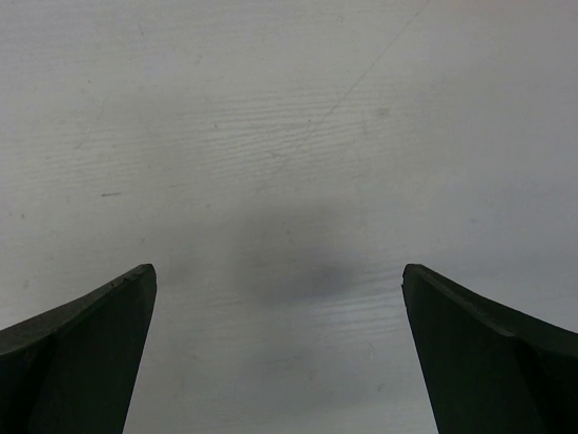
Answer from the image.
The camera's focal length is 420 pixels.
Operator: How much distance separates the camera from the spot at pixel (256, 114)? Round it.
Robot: About 21 centimetres
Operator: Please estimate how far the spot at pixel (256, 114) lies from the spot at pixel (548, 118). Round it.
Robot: About 15 centimetres
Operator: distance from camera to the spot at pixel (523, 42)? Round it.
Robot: About 21 centimetres
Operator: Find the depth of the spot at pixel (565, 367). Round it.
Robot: About 6 centimetres
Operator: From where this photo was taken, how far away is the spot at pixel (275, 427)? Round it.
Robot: About 22 centimetres
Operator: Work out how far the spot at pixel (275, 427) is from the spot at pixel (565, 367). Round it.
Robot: About 19 centimetres
